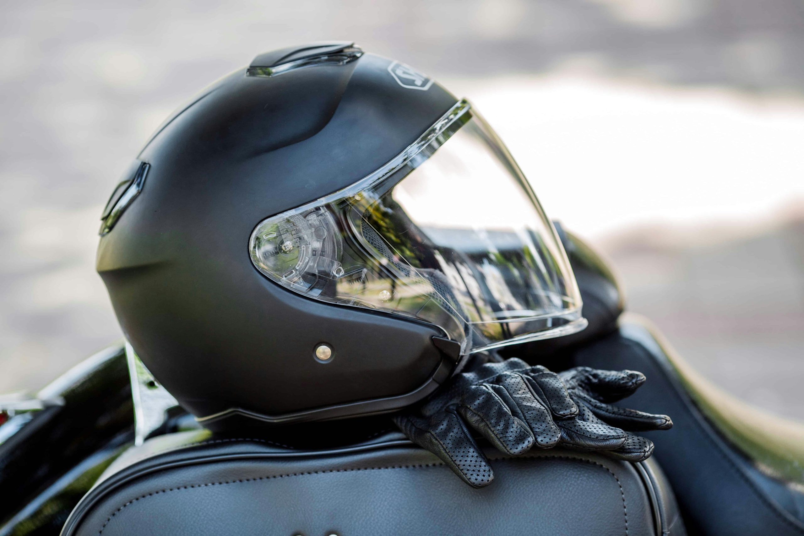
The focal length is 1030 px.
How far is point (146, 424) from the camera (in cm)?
76.4
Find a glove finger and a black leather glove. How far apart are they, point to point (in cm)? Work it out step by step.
Glove finger: pixel (625, 416), depth ≈ 66.4 cm
Black leather glove: pixel (527, 416), depth ≈ 64.1 cm
Offset in the image plane ≈ 6.6 cm
Depth offset = 66.4 − 64.1 = 2.3 cm
Straight-line distance = √(offset in the image plane² + depth offset²) = √(6.6² + 2.3²) = 7.0 cm
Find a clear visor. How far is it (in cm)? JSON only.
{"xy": [432, 243], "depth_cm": 71.6}
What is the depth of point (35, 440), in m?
0.72
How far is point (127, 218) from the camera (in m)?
0.71
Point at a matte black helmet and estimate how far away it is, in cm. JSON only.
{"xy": [326, 243], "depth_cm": 69.8}
